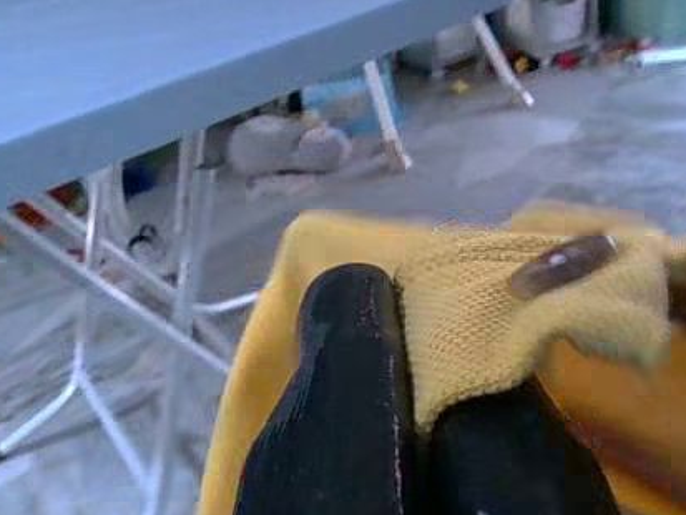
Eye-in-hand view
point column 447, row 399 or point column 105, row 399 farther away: point column 105, row 399
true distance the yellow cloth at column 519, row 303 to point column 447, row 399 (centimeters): 1.3
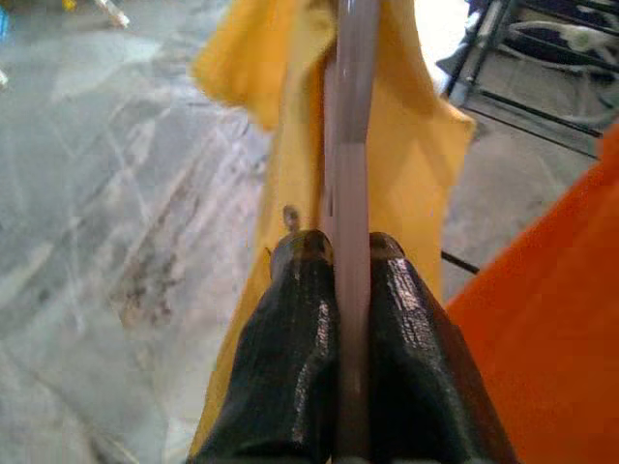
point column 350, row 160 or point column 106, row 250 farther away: point column 106, row 250
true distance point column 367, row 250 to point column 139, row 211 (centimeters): 101.5
